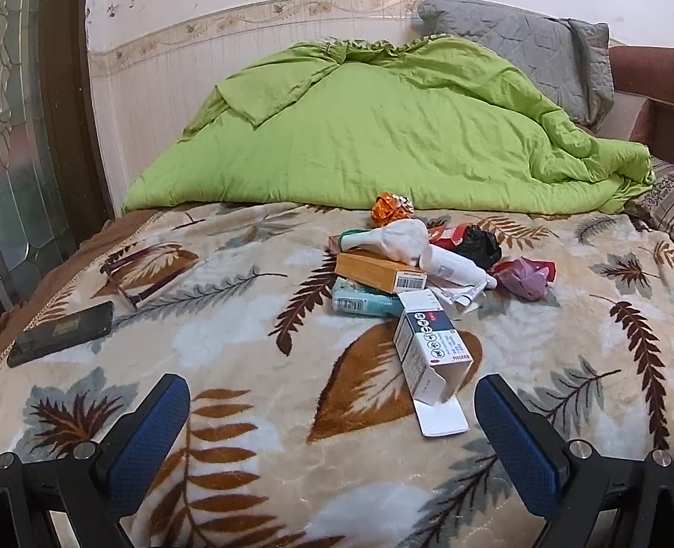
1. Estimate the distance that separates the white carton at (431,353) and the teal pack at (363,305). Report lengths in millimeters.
It comes to 107 millimetres.
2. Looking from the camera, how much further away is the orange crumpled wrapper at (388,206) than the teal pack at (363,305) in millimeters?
That's about 211 millimetres.
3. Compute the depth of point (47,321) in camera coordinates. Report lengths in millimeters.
Roughly 330 millimetres.
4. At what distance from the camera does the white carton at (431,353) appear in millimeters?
About 228 millimetres.
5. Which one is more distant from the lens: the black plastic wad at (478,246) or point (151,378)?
That would be the black plastic wad at (478,246).
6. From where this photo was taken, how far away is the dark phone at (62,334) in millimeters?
Estimated at 300 millimetres.
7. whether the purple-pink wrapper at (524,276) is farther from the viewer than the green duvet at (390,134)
Nope.
